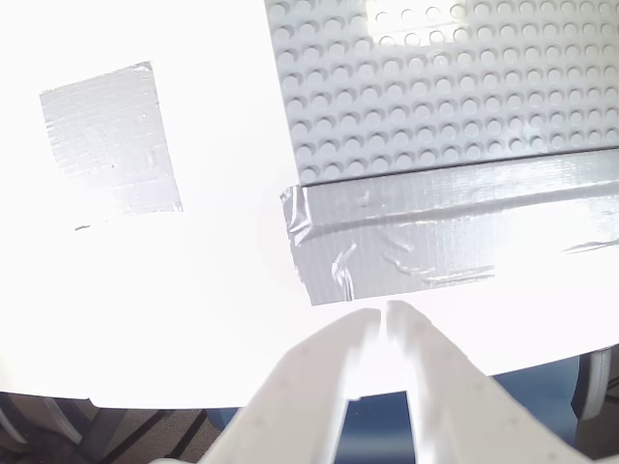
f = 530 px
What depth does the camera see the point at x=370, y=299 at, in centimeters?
20.1 cm
